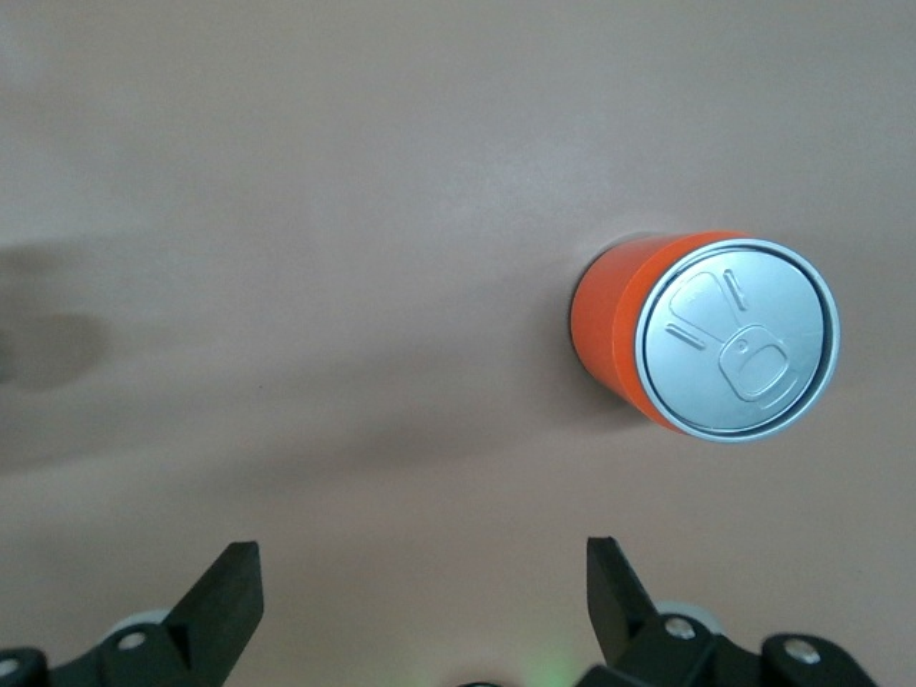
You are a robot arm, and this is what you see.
TCP delta to the can: right 208 millimetres, up 42 millimetres, forward 273 millimetres
